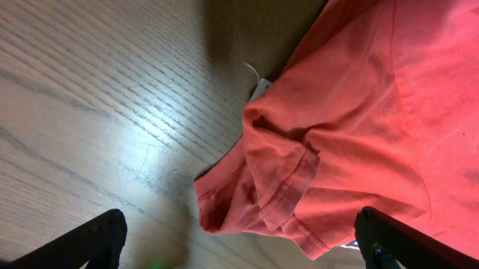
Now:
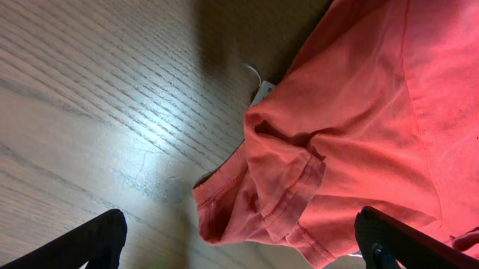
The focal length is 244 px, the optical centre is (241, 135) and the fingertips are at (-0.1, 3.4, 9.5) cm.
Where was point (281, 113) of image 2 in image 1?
[278, 108]
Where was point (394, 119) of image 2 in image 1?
[384, 115]
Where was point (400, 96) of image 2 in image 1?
[389, 93]
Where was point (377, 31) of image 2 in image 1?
[367, 31]
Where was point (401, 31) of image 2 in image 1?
[390, 32]
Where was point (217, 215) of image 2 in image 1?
[217, 207]
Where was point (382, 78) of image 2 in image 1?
[372, 76]
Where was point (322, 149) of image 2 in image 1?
[316, 143]
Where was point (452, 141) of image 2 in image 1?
[439, 137]
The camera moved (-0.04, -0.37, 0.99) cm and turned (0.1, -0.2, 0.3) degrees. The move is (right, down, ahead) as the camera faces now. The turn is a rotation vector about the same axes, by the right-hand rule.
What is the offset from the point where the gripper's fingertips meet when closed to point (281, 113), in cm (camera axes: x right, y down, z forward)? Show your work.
Same point in image 1: (278, 108)
Lens distortion: small
With the camera's turn undone = (278, 108) rotated by (-0.1, 0.2, -0.3) degrees = (279, 108)
Parallax in y = 108 - 113 = -5 px, too small to triangulate
Depth by eye: about 16.2 cm
Right of the camera = (x - centre x) * depth / focal length = (281 - 241) * 16.2 / 244 = 2.7 cm
Down from the camera = (y - centre y) * depth / focal length = (113 - 135) * 16.2 / 244 = -1.5 cm
Offset = (right, down, depth) - fingertips = (2.7, -1.5, 16.2) - (-0.1, 3.4, 9.5) = (2.8, -4.9, 6.7) cm
Between the fingers? no
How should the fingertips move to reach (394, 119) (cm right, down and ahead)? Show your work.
Same point in image 1: (384, 115)
Lens distortion: small
With the camera's turn undone = (384, 115) rotated by (-0.1, 0.2, -0.3) degrees = (385, 115)
Parallax in x = 385 - 394 = -9 px, too small to triangulate
Depth by eye: about 17.2 cm
Right of the camera = (x - centre x) * depth / focal length = (394 - 241) * 17.2 / 244 = 10.8 cm
Down from the camera = (y - centre y) * depth / focal length = (119 - 135) * 17.2 / 244 = -1.1 cm
Offset = (right, down, depth) - fingertips = (10.8, -1.1, 17.2) - (-0.1, 3.4, 9.5) = (10.9, -4.5, 7.7) cm
Between the fingers? no
